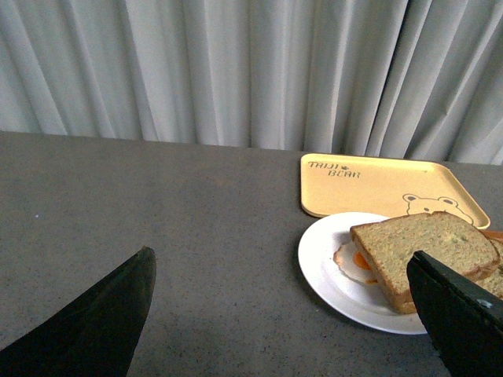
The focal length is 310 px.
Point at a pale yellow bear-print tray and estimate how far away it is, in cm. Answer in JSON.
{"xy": [388, 188], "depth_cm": 60.4}
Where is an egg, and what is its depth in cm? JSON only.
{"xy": [348, 258], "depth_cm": 42.3}
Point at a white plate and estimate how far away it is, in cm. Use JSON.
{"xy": [360, 301], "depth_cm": 37.4}
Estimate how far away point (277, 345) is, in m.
0.33
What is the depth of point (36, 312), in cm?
36.1
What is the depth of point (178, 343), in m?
0.33
